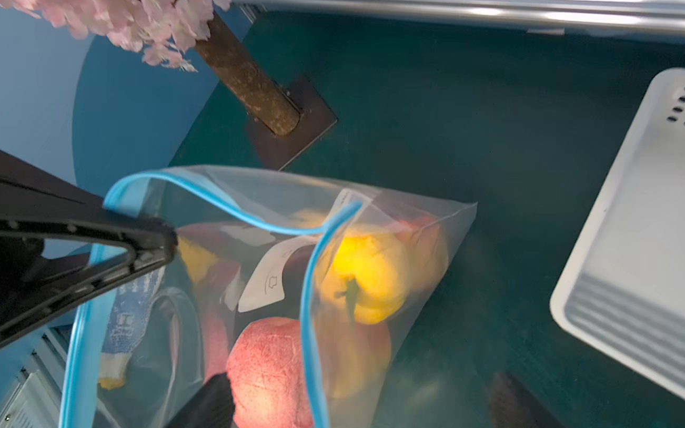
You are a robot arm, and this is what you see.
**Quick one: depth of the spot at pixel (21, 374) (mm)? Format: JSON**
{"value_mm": 714}

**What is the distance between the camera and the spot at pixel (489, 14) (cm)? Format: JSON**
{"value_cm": 46.0}

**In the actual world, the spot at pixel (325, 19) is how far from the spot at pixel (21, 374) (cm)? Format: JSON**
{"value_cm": 86.9}

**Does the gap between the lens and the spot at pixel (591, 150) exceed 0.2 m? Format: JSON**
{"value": true}

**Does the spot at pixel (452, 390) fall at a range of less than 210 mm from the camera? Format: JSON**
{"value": false}

